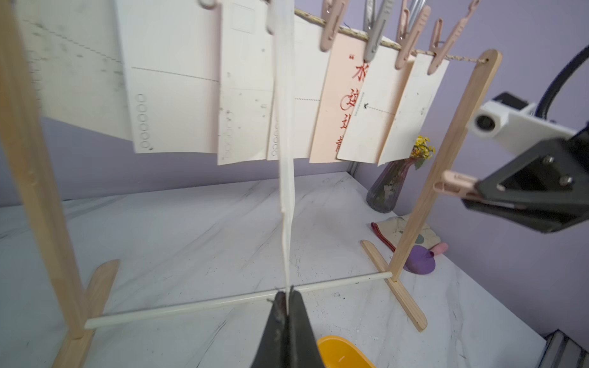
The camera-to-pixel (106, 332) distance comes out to 31.3 cm.
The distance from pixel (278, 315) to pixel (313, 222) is 55.1 cm.
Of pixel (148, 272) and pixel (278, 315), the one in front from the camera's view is pixel (278, 315).
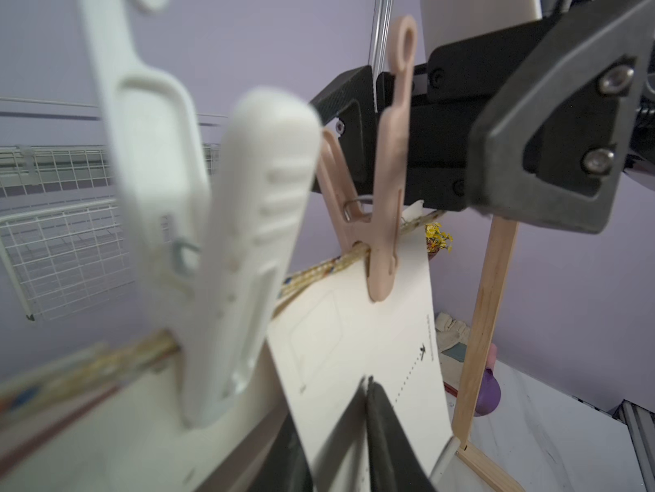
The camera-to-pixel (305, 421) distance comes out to 7.1 cm.
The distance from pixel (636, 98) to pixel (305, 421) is 12.9 cm.
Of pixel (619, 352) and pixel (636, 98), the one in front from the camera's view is pixel (636, 98).
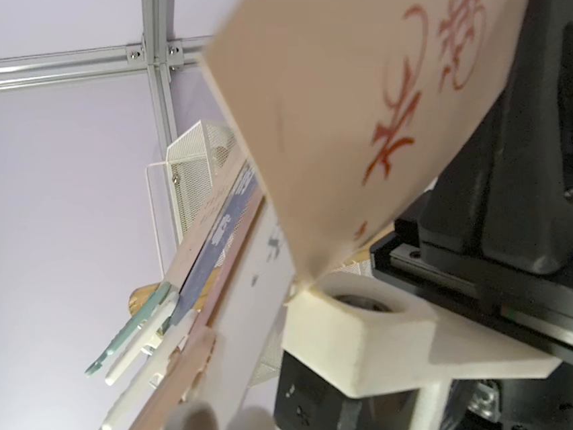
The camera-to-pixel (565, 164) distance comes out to 17.3 cm.
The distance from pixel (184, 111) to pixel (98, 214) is 21.2 cm.
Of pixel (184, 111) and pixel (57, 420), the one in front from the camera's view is pixel (57, 420).
